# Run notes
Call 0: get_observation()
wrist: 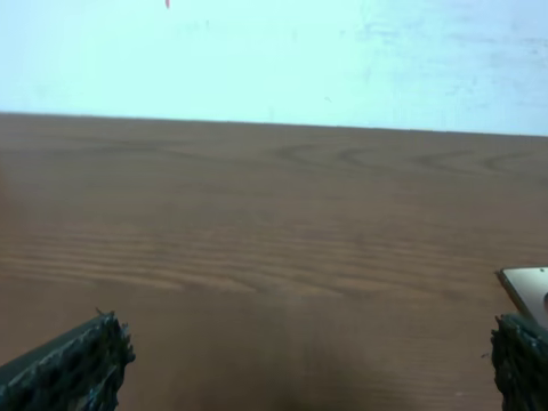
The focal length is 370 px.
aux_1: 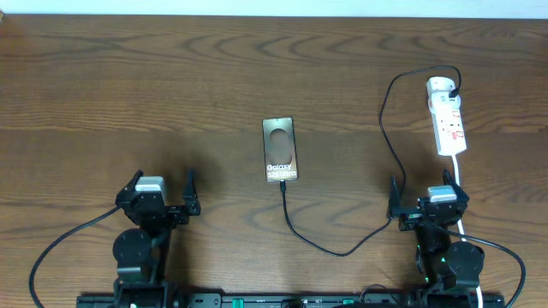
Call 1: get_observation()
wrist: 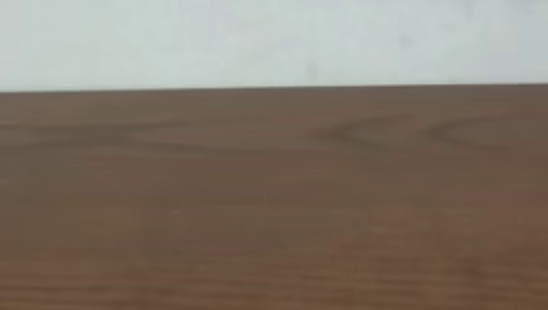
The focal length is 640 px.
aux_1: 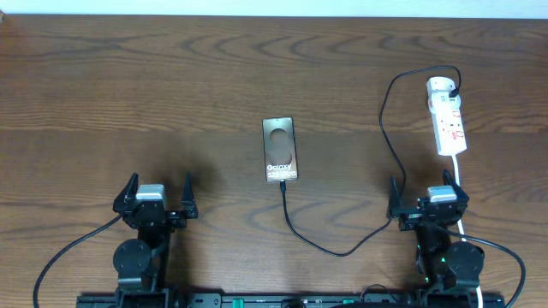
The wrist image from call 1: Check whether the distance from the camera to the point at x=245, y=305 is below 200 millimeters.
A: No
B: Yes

A

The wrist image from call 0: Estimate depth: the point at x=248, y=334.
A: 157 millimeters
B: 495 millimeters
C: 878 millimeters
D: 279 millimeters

D

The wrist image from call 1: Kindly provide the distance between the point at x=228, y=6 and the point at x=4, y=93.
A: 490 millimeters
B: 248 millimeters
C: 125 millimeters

B

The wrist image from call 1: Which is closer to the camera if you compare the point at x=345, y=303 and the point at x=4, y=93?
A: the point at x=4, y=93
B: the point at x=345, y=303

B

